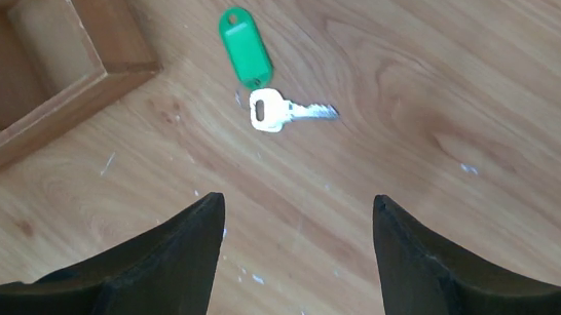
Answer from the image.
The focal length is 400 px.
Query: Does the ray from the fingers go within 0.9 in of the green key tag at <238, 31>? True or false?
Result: False
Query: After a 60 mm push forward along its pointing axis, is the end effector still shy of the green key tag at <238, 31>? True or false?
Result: True
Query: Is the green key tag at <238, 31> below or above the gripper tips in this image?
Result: Above
